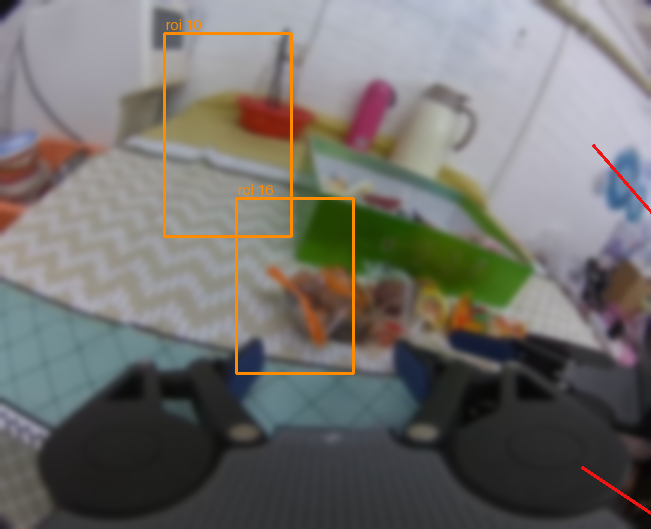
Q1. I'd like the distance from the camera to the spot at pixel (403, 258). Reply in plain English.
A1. The photo places the spot at pixel (403, 258) at a depth of 27.8 centimeters.

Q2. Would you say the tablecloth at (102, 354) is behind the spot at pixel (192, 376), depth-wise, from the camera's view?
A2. Yes.

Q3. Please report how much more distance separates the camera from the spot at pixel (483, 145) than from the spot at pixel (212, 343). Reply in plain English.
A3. Along the depth axis, the spot at pixel (483, 145) lies beyond the spot at pixel (212, 343) by 59.7 centimeters.

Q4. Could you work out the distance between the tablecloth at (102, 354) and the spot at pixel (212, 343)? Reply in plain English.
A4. The segment joining the tablecloth at (102, 354) and the spot at pixel (212, 343) has a length of 7.2 centimeters.

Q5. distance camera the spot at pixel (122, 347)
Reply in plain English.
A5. The distance from the camera to the spot at pixel (122, 347) is 14.2 centimeters.

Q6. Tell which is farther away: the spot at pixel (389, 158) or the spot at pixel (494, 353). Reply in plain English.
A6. Depth comparison of the spot at pixel (389, 158) and the spot at pixel (494, 353): the farther is the spot at pixel (389, 158).

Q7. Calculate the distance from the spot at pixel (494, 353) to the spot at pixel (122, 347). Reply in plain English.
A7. The spot at pixel (494, 353) and the spot at pixel (122, 347) are 25.7 centimeters apart.

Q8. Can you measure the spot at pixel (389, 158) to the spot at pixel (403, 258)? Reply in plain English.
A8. The direct distance between the spot at pixel (389, 158) and the spot at pixel (403, 258) works out to 53.0 centimeters.

